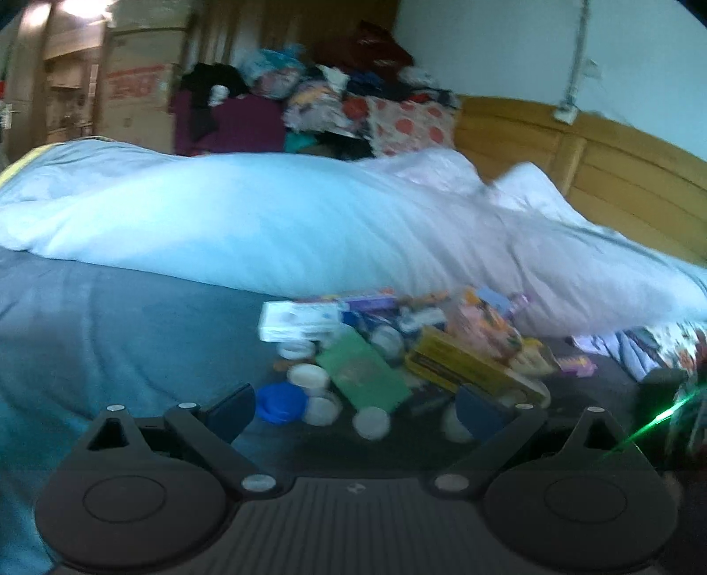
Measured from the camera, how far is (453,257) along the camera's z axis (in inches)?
20.96

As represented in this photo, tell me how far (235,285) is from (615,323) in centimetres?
67.8

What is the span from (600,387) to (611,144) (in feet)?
2.950

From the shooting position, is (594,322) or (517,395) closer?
(517,395)

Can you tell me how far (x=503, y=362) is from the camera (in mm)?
375

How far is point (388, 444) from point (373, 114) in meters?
1.429

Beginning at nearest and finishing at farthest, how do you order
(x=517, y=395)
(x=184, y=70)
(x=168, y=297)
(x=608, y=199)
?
(x=517, y=395) < (x=168, y=297) < (x=608, y=199) < (x=184, y=70)

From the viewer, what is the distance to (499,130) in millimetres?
1185

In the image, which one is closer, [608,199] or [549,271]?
[549,271]

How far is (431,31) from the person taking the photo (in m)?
1.432

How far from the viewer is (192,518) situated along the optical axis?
4.6cm

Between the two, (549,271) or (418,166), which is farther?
(418,166)

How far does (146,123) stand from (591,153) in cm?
192.8

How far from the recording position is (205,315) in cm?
41.1

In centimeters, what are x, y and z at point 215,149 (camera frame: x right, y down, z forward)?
(-72.3, -78.6, 139.5)

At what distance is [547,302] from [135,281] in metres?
0.678

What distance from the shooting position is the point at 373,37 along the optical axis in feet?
4.765

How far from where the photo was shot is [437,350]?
35.9 centimetres

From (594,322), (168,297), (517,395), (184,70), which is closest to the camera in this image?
(517,395)

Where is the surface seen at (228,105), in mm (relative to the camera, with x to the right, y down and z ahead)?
(-659, -1010, 1327)

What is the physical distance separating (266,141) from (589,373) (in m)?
1.688

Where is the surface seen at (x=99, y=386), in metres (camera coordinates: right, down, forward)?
(-0.272, 0.081, 0.258)

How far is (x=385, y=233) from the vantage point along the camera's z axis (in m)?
0.518
